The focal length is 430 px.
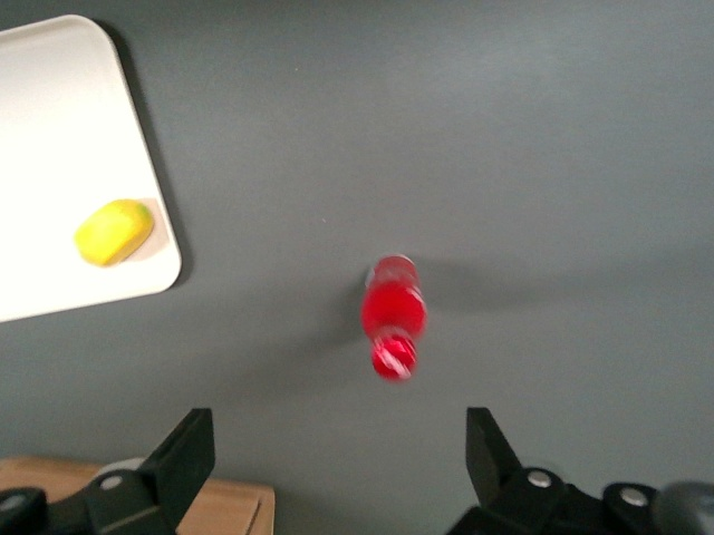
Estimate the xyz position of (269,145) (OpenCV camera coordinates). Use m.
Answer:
(-0.086, -0.115, 0.401)

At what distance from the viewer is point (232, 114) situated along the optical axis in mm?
395

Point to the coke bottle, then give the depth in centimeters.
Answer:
(392, 313), 30.3 centimeters

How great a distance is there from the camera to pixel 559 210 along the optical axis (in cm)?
40.6

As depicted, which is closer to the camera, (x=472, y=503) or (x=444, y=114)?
(x=444, y=114)

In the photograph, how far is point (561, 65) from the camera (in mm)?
373

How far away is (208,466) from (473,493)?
443 millimetres

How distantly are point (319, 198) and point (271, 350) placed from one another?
0.553 ft

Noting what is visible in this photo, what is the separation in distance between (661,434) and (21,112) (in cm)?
72.3

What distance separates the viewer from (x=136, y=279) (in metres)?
0.44

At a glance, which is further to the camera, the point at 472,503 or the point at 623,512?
the point at 472,503

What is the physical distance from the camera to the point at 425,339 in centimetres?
44.4

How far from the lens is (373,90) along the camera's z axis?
385mm

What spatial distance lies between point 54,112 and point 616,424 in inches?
25.49

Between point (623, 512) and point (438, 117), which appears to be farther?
point (438, 117)

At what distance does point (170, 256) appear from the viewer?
42.9 centimetres

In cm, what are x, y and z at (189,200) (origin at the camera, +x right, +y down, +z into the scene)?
(-16.8, -6.6, 41.7)

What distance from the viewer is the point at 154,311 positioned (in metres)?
0.45
